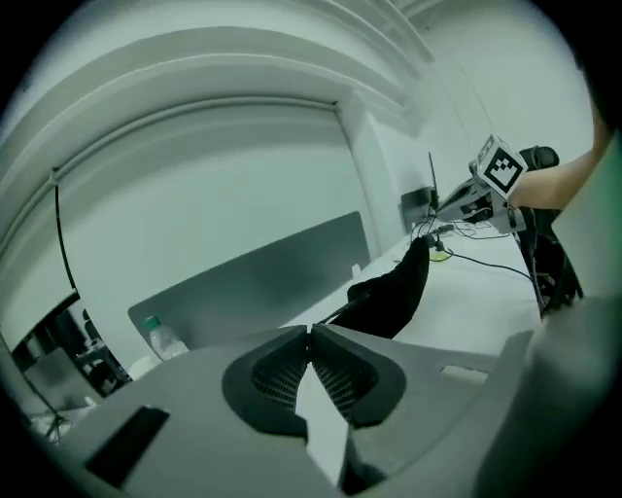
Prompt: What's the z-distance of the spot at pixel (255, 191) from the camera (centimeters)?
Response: Approximately 61.5 cm

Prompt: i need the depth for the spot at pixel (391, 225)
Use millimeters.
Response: Approximately 914 mm

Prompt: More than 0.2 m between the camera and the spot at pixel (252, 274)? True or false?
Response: True

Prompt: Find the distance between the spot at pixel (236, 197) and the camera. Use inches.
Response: Approximately 22.7 in

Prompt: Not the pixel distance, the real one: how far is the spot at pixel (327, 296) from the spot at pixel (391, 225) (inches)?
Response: Approximately 28.2 in

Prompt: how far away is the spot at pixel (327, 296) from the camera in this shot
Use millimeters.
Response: Approximately 505 mm

